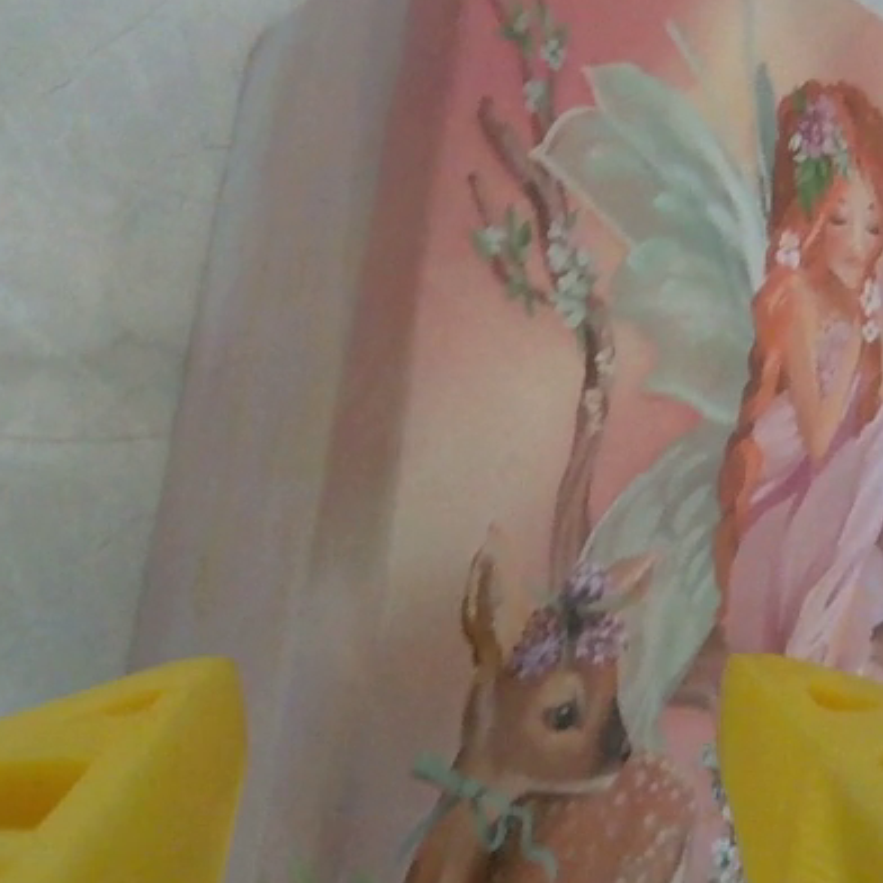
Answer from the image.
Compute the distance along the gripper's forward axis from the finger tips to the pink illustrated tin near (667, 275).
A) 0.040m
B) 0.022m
A
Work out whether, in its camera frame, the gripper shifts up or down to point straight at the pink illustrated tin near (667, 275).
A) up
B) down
A
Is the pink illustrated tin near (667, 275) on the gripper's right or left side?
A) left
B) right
B
